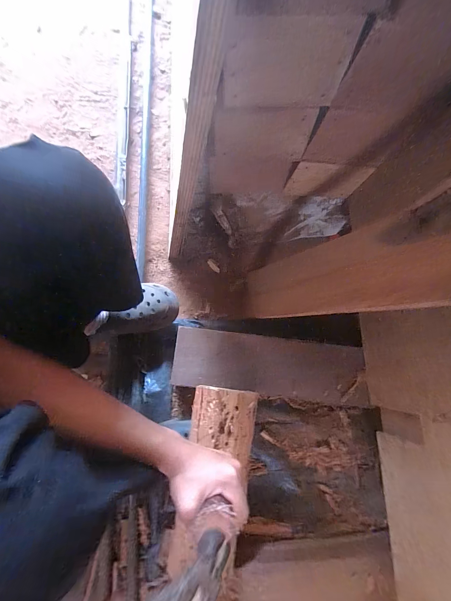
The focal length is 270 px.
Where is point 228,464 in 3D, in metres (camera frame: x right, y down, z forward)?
(0.003, 0.189, 0.315)

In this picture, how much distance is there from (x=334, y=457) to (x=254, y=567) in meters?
0.242

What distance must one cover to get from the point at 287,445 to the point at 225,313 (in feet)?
1.018

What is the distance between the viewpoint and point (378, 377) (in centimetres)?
54.3

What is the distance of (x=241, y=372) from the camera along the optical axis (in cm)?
52.7

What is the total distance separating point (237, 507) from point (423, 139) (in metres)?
0.610

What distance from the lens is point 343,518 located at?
0.537 m

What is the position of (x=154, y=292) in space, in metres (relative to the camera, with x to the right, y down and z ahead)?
(-0.147, -0.016, 0.560)

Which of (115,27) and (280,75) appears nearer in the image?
(280,75)

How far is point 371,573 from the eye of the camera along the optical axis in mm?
470

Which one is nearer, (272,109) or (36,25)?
(272,109)

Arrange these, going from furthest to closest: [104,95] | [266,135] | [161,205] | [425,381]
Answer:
[104,95], [161,205], [425,381], [266,135]

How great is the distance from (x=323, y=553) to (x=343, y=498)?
102mm

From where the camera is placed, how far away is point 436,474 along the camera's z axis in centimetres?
43.8

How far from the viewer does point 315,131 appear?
0.418 metres

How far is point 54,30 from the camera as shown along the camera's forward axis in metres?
0.840

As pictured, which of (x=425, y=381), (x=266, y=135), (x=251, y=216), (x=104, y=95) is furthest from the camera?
(x=104, y=95)

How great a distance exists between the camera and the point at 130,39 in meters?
0.849

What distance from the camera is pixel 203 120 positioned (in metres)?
0.303

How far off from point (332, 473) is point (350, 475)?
40mm

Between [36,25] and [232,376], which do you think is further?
[36,25]

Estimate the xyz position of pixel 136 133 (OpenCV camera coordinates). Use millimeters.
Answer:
(-251, -472, 771)

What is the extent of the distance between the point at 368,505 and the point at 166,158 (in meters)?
0.950
